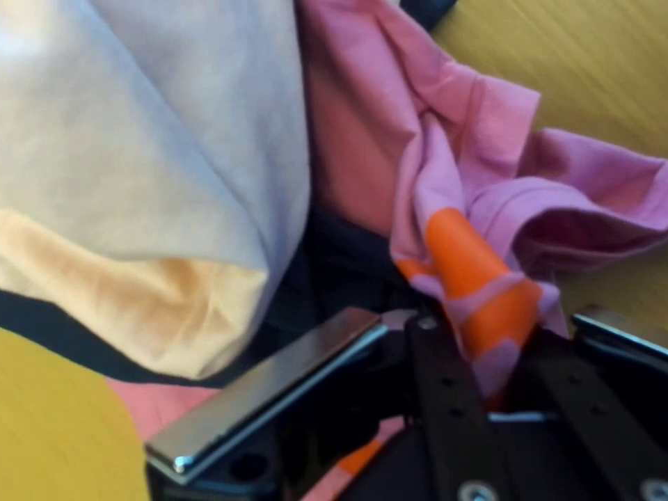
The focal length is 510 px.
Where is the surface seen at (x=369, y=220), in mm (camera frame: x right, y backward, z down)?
(12, -168, -10)

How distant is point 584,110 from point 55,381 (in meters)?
0.293

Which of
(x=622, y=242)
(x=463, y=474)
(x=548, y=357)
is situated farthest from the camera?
(x=622, y=242)

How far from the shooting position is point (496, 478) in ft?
0.233

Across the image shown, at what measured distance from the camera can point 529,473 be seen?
8.1cm

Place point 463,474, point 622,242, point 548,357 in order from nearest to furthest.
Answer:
point 463,474 < point 548,357 < point 622,242

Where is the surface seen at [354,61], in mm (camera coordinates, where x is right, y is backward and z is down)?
(6, -152, -56)

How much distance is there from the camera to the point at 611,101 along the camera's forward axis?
0.572 ft

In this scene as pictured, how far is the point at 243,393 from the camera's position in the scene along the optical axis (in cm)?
10.0

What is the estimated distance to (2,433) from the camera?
31.1 cm

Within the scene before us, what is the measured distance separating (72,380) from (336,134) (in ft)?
0.705

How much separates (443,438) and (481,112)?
0.102 metres

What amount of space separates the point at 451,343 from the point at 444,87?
0.080 metres

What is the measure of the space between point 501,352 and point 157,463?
75 mm

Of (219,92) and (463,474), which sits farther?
(219,92)

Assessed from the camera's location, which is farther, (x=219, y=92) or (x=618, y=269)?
(x=618, y=269)

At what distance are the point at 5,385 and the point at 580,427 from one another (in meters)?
0.319

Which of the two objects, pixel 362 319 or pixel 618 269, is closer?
pixel 362 319

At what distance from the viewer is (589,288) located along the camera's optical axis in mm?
186

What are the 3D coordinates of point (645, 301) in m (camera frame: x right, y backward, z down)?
(0.115, -0.183, 0.019)

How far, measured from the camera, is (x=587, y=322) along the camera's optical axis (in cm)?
12.0

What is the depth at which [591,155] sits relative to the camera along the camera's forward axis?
154 millimetres

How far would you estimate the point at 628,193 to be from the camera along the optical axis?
0.524 feet
